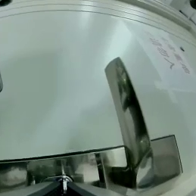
(1) Say the depth of the handle seen at (129, 123). Report lengths in centimeters. Tell me briefly.
Solution: Around 10.1 cm.
(2) From the viewpoint of this shot, is the shiny lock plate seen at (7, 174) under 4 cm away?
Solution: no
(3) Distance between the shiny lock plate seen at (7, 174) and the handle seen at (129, 123) please
Report lengths in centimeters. Tell me briefly.
Solution: Straight line: 14.9 cm.
(4) The surface at (153, 103): less than 9 cm from camera?
Solution: no
(5) Figure out whether the surface at (105, 141) or the surface at (115, 73) is nearer the camera. Tell me briefly.
Solution: That's the surface at (115, 73).
